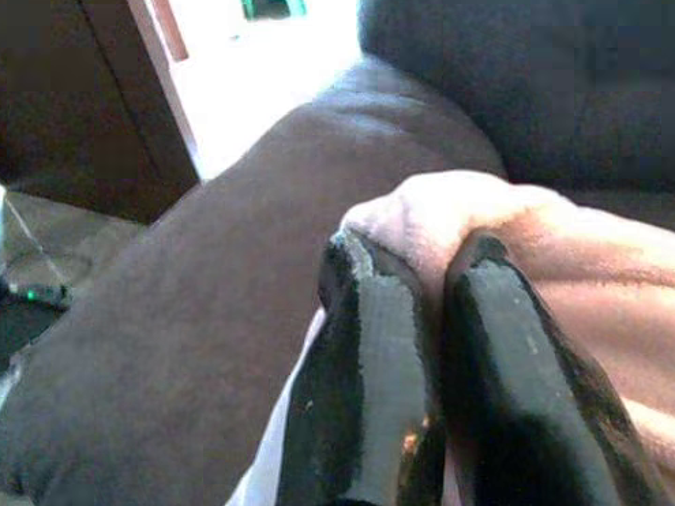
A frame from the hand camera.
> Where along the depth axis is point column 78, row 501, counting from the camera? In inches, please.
13.1 in.
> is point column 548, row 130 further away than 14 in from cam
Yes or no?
Yes.
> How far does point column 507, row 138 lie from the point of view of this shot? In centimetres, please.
60.7 cm.
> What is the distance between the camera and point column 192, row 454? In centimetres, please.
32.0 cm.
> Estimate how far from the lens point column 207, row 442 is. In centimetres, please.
32.3 cm.
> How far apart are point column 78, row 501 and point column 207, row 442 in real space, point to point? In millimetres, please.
86 mm.
